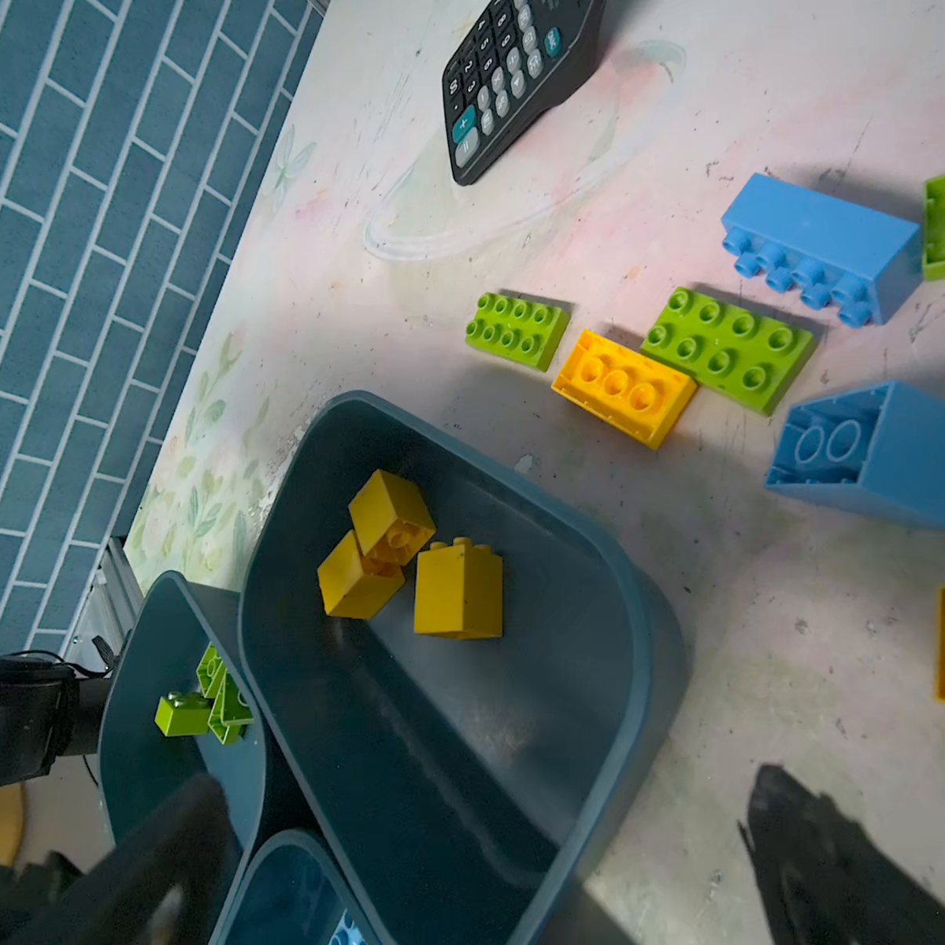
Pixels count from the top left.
In this wrist-camera image, is the blue lego at x=829, y=247 farther from the camera than the black calculator or closer to it? closer
Relative to the black calculator, is the gripper on the right or the left in this photo? left
Which way along the left-right axis of the frame is the hand from the small lime green lego at x=735, y=349? left
If the blue lego at x=829, y=247 were picked up and set down at the black calculator, which way would it have moved across the image: left or right? left
Relative to the photo, should the black calculator be pushed down or up so it arrives at the small lime green lego at x=735, y=349? down
Would carrying the small lime green lego at x=735, y=349 to the black calculator move it farther from the camera or closer to the camera? farther
Regarding the picture, is the black calculator down or up from the blue lego at x=829, y=247? up
